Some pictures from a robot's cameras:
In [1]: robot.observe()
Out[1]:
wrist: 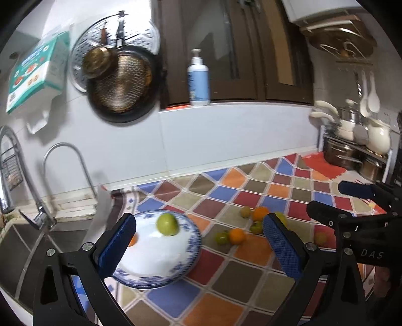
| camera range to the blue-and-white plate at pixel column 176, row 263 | 242 mm |
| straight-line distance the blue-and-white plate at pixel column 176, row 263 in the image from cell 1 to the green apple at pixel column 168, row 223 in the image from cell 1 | 85 mm |
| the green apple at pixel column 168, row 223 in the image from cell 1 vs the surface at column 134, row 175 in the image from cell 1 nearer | the green apple at pixel column 168, row 223 in the image from cell 1 |
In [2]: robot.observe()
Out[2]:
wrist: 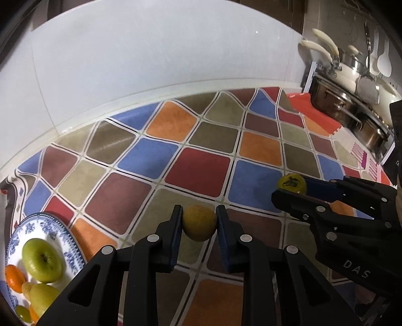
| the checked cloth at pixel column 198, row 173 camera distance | 191 mm |
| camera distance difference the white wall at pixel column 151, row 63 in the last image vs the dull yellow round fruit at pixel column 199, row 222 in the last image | 95 mm |
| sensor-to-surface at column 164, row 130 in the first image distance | 435 mm |
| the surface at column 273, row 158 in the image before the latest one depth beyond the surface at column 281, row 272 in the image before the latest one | 350 mm |
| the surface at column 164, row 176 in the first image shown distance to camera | 488 mm |
